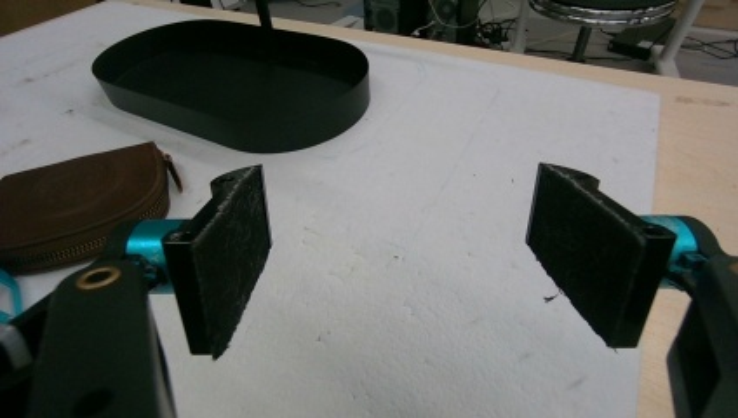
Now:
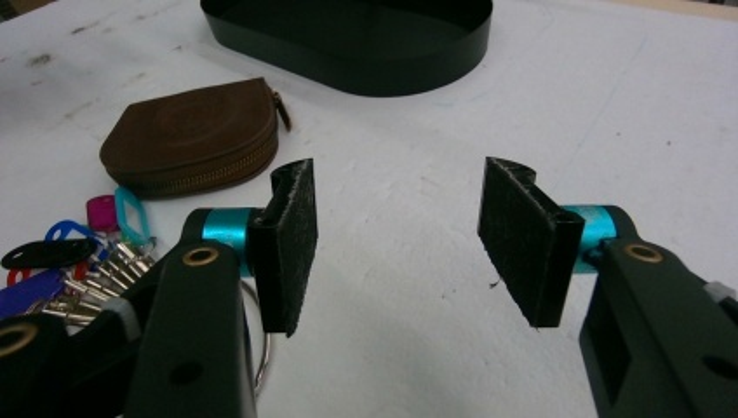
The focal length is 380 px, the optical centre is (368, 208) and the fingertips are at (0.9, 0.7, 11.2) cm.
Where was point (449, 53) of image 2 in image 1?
[335, 107]
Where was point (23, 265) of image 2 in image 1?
out of view
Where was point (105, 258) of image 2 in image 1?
out of view
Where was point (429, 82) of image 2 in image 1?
[316, 137]
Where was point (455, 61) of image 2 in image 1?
[340, 115]
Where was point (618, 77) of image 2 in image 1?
[476, 125]
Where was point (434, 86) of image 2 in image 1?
[320, 140]
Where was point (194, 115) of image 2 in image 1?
[76, 184]
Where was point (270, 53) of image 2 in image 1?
[165, 115]
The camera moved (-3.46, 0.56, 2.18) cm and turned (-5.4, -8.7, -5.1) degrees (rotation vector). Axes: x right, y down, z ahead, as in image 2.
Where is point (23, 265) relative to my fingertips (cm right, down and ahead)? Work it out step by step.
Match in image 1: out of view, so can't triangulate
Depth ≈ 19.6 cm
Right of the camera ≈ -18.0 cm
Down from the camera ≈ 3.0 cm
From the fingertips = (right, down, depth) - fingertips = (-18.0, 3.0, 19.6) - (0.9, 0.7, 11.2) = (-18.9, 2.3, 8.4) cm
Would the fingertips close on that exact spot? no
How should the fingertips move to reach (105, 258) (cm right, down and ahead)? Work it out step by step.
Match in image 1: out of view, so can't triangulate
Depth ≈ 19.6 cm
Right of the camera = (x - centre x) × depth / focal length = (105 - 368) × 19.6 / 380 = -13.6 cm
Down from the camera = (y - centre y) × depth / focal length = (258 - 208) × 19.6 / 380 = 2.6 cm
From the fingertips = (right, down, depth) - fingertips = (-13.6, 2.6, 19.6) - (0.9, 0.7, 11.2) = (-14.5, 1.9, 8.4) cm
Would the fingertips close on that exact spot? no
